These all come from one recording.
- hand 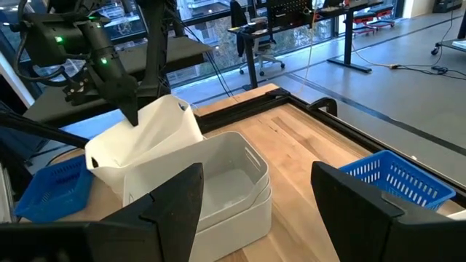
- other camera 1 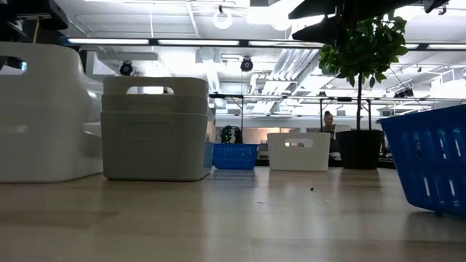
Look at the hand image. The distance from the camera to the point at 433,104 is 2.08 m.
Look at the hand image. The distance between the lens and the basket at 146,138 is 0.50 m.
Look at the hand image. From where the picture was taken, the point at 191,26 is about 3.28 m away.
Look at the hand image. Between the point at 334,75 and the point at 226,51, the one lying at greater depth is the point at 226,51.
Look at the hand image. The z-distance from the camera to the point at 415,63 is 2.86 m.
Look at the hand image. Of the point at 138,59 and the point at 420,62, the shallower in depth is the point at 138,59.
